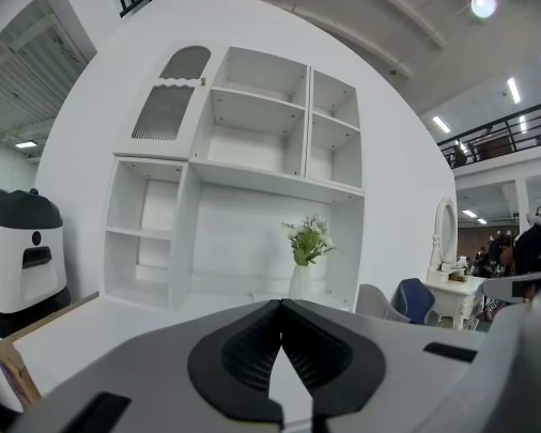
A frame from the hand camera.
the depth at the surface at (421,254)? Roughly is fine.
Its depth is about 102 cm.
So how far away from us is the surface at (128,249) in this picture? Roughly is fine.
54 cm or so.
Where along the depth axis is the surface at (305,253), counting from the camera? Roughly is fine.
I'd say 46 cm.
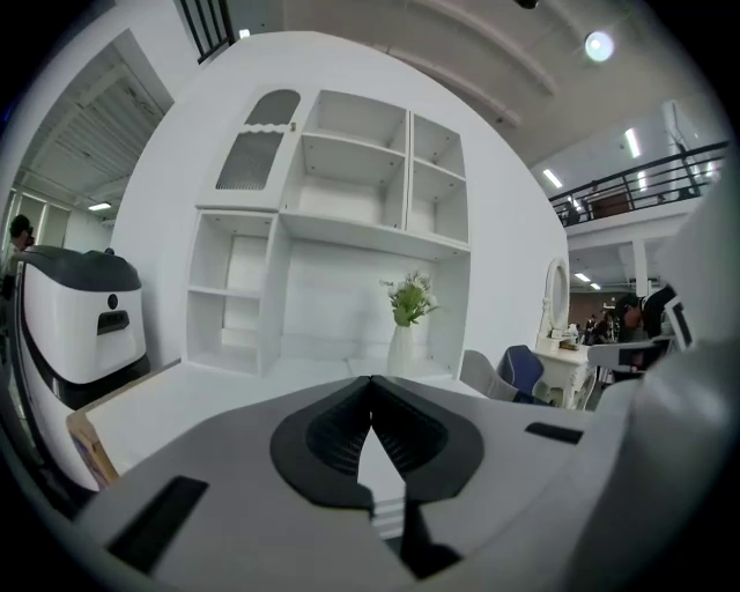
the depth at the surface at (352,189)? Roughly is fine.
Its depth is about 73 cm.
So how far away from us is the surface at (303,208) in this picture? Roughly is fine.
69 cm or so.
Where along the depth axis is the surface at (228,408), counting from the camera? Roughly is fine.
I'd say 28 cm.
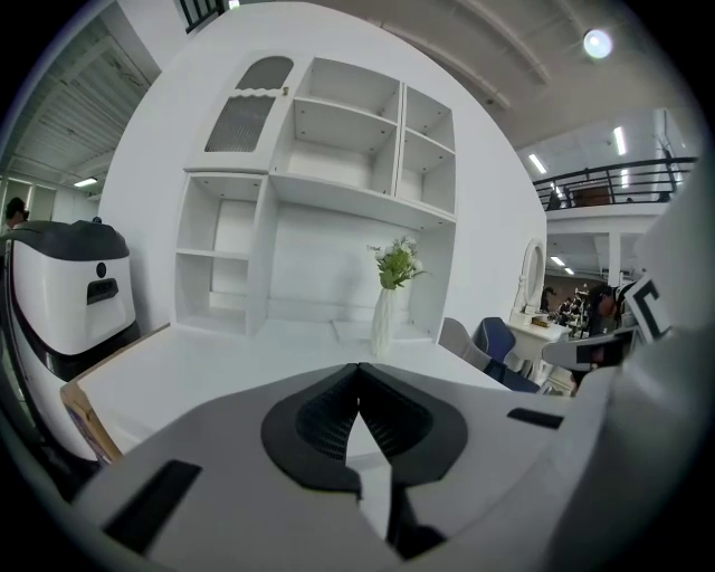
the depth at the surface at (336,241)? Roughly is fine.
Its depth is about 71 cm.
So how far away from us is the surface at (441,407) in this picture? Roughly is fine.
6 cm or so.
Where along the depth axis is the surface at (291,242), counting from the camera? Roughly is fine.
I'd say 67 cm.
